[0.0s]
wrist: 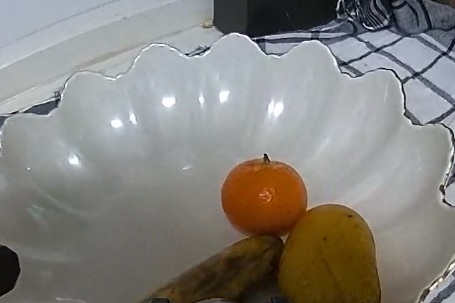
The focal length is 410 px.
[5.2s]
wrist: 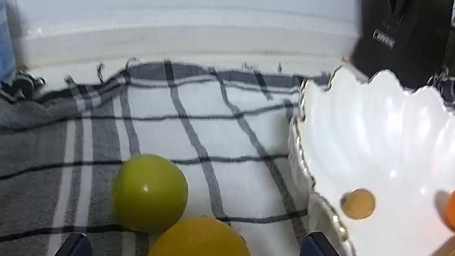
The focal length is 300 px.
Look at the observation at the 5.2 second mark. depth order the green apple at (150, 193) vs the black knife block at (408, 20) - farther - The black knife block.
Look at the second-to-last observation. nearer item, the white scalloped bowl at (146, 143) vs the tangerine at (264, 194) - The tangerine.
